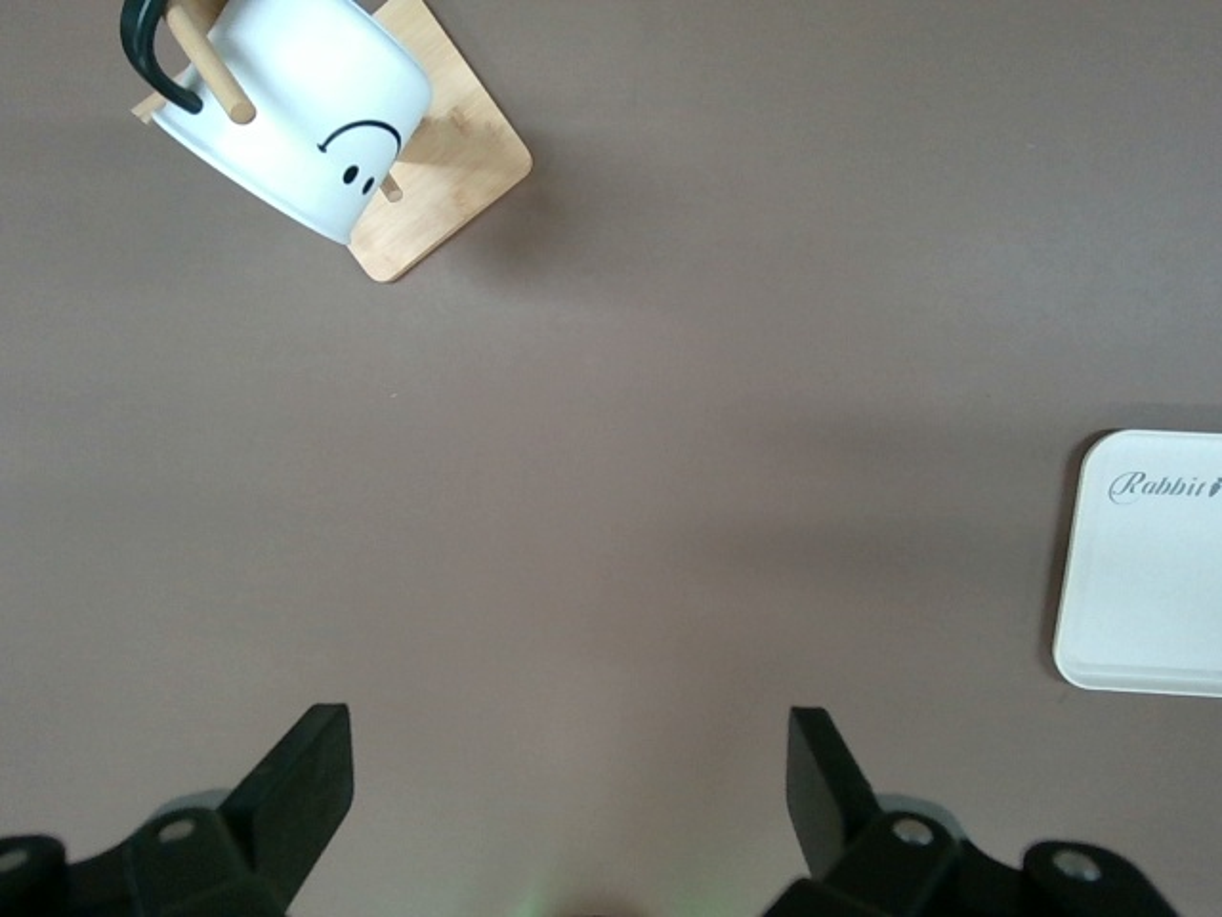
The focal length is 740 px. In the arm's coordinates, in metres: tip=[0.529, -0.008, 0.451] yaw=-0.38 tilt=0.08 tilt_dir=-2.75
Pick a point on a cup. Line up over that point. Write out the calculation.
Cup: at (337, 90)
Where the gripper would land: (638, 460)
Offset right in the image ~ -0.113 m
Offset up in the image ~ 0.199 m
Image right, in the arm's axes = (cos(yaw), sin(yaw)) = (cos(-0.38), sin(-0.38)) = (0.929, -0.371)
Image up, in the arm's axes = (-sin(yaw), cos(yaw)) = (0.371, 0.929)
Move = offset right * image right + offset up * image up = -0.113 * (0.929, -0.371) + 0.199 * (0.371, 0.929) = (-0.031, 0.227) m
Target = tip + move = (0.529, -0.008) + (-0.031, 0.227) = (0.498, 0.219) m
Distance to move = sqrt((-0.031)**2 + 0.227**2) = 0.229 m
Lined up to begin with (within 0.02 m)? 0.229 >= 0.02, so no
